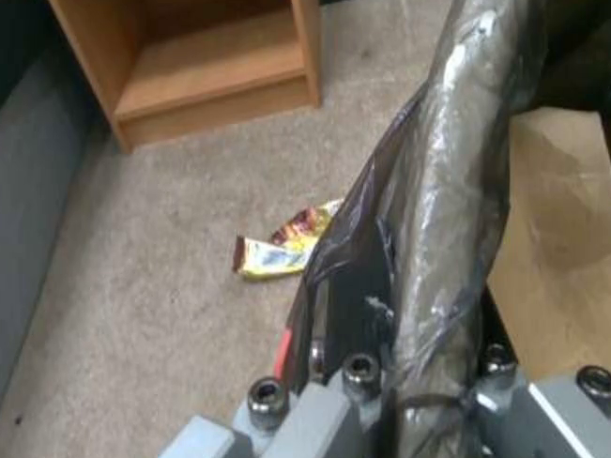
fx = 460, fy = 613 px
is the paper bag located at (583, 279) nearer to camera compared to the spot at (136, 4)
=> Yes.
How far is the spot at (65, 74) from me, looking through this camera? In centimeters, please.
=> 90.4 centimeters.
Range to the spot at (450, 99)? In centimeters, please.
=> 11.2 centimeters.
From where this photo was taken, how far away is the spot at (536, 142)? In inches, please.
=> 6.4 inches.
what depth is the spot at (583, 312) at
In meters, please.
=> 0.174 meters.
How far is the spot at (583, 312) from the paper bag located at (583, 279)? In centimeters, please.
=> 1.0 centimeters.
